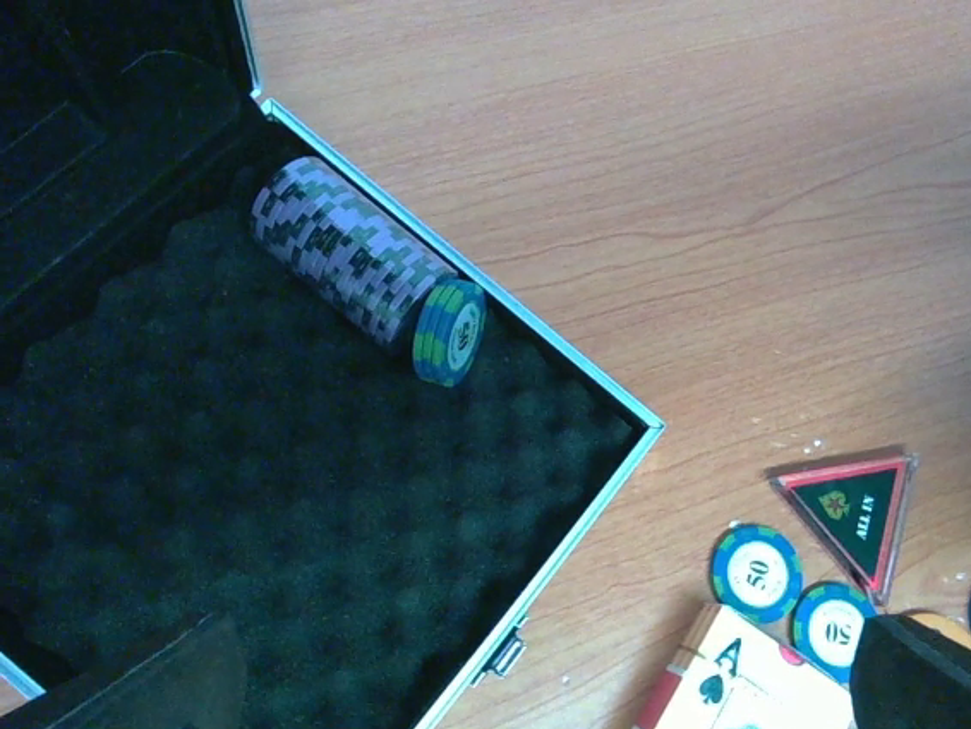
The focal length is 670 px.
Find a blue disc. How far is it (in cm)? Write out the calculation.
Location: (757, 565)
Edge pixels: (717, 547), (798, 596)
Apparent size = √((798 - 717)² + (596 - 547)²) = 95 px
Physical size ≈ 4.0 cm
Distance = focal length × physical size / apparent size = 670 × 4.0 / 95 = 28.2 cm
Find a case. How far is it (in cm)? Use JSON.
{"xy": [215, 450], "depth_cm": 24.4}
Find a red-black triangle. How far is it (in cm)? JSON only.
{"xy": [848, 498], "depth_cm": 29.2}
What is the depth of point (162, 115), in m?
0.237
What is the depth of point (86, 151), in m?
0.227
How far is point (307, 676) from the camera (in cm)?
23.2
